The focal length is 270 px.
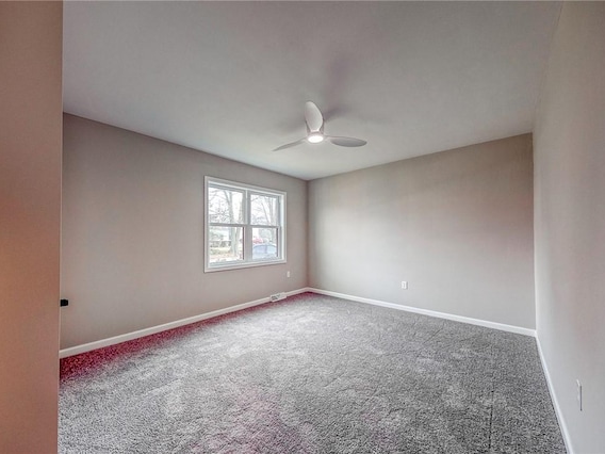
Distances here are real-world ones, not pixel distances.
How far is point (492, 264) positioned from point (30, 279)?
4429 mm

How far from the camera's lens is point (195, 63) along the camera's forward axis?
1927mm

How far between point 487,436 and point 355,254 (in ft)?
11.2

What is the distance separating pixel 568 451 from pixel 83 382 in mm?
3355

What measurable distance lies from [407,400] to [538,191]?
246cm

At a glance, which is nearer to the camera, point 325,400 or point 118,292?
point 325,400

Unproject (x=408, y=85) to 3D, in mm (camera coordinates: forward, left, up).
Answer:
(2293, -874, 1176)

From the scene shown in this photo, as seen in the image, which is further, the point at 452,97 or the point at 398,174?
the point at 398,174

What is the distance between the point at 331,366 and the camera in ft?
8.28

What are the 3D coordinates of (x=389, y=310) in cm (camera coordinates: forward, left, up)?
(436, -136, -134)

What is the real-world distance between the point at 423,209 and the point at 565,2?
2.92 meters

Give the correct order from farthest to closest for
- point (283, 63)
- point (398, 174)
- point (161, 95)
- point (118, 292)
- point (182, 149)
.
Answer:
point (398, 174), point (182, 149), point (118, 292), point (161, 95), point (283, 63)

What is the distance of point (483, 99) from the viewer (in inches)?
102

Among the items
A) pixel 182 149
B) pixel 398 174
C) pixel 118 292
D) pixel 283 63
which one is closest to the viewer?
pixel 283 63

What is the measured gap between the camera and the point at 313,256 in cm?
569

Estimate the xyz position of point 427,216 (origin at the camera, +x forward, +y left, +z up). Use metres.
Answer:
(4.22, -1.90, 0.15)

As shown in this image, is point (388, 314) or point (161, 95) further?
point (388, 314)

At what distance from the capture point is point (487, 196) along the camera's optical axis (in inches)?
147

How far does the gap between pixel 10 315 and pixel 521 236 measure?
4493 mm

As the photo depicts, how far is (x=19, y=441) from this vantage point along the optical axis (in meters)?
0.70

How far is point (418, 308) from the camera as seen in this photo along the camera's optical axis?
4.27 m

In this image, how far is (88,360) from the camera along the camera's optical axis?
8.11 feet

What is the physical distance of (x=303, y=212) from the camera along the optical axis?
224 inches
